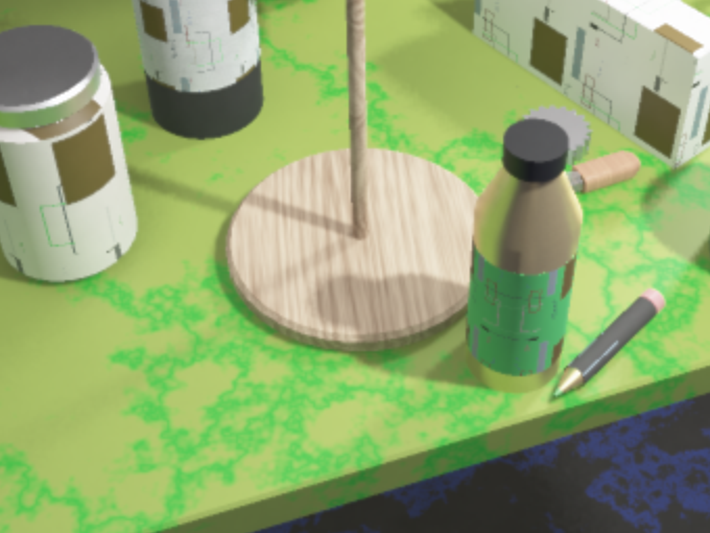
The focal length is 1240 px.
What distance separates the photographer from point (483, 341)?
644 millimetres

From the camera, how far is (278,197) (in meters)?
0.747

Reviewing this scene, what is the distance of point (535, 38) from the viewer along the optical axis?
824 mm

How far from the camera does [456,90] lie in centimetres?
83.5

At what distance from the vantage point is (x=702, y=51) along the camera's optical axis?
2.351 ft

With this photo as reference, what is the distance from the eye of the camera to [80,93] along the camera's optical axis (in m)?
0.639

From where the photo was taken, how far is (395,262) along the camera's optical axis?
709mm

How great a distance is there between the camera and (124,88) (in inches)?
33.21

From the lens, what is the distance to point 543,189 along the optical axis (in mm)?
571

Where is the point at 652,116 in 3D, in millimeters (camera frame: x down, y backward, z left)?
(-93, -769, -185)
